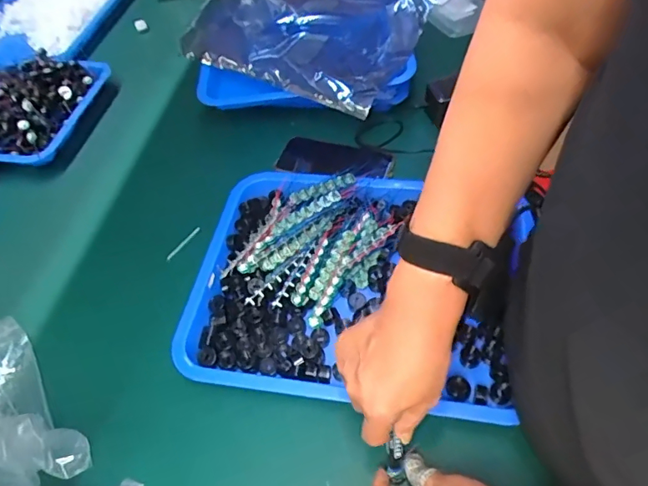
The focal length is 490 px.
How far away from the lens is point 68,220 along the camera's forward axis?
0.817m

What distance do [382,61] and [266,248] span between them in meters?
0.357

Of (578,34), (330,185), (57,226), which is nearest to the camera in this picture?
(578,34)

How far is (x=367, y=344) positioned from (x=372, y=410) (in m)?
0.049

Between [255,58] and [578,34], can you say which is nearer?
[578,34]

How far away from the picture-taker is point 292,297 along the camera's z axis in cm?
54.2

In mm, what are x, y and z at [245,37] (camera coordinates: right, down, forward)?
(-128, -334, 792)

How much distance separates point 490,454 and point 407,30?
1.925 feet

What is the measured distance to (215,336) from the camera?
542mm

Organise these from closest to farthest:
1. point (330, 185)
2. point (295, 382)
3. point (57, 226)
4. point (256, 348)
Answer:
point (295, 382)
point (256, 348)
point (330, 185)
point (57, 226)

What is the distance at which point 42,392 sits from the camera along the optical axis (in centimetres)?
55.0

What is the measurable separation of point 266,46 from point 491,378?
0.600 m

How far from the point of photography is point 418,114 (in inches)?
29.34

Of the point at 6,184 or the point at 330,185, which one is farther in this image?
the point at 6,184

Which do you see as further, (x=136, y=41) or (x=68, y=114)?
(x=136, y=41)

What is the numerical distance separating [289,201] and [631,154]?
42.6 cm

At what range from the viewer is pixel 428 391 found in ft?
1.208

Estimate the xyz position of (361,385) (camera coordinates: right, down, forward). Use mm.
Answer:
(28, 107, 366)

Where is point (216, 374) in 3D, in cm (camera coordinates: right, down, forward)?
(-11.0, 13.5, 50.0)

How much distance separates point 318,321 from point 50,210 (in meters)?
0.518

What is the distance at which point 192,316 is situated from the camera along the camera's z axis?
563 millimetres

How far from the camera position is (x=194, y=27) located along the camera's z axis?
0.772m

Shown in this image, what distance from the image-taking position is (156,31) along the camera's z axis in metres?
0.918
